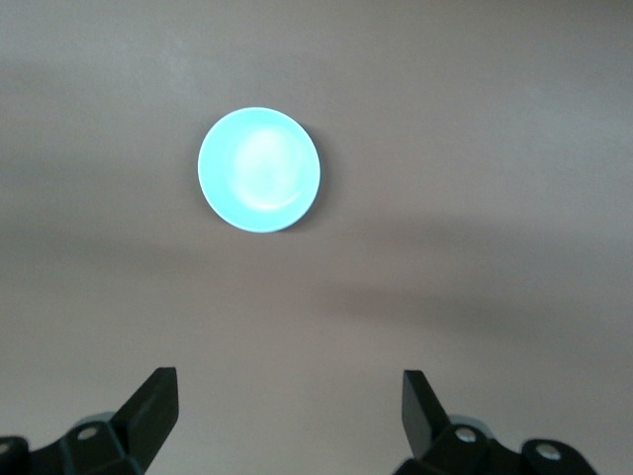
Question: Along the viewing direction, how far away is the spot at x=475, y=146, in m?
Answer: 0.397m

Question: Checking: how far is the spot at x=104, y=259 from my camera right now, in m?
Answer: 0.444m

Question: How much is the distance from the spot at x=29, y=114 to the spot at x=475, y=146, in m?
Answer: 0.477m

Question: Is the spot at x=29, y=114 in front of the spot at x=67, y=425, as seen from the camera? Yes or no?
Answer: Yes

